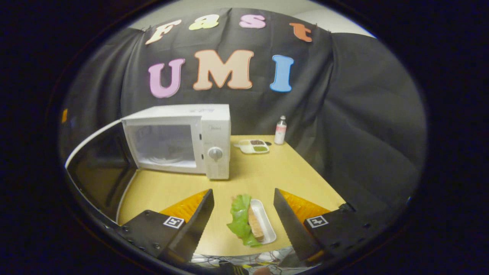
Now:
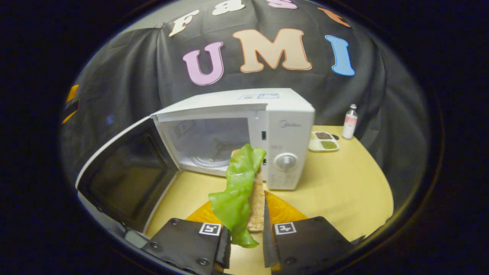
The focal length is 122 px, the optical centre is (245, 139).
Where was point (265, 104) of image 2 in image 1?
[200, 116]
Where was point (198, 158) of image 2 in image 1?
[154, 158]
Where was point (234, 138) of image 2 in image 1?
[181, 142]
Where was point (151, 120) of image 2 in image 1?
[121, 123]
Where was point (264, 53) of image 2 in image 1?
[214, 73]
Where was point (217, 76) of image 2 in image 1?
[173, 90]
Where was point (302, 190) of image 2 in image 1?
[236, 180]
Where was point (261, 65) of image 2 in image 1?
[210, 84]
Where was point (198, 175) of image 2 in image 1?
[153, 172]
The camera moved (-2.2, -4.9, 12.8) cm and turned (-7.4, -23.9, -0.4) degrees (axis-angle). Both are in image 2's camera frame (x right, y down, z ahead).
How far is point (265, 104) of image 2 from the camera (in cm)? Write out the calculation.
Match in image 1: (200, 116)
Lens distortion: too large to triangulate
Estimated depth ~ 21.7 cm
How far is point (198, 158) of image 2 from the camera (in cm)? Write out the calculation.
Match in image 1: (154, 158)
Lens distortion: too large to triangulate
Estimated depth ~ 39.1 cm
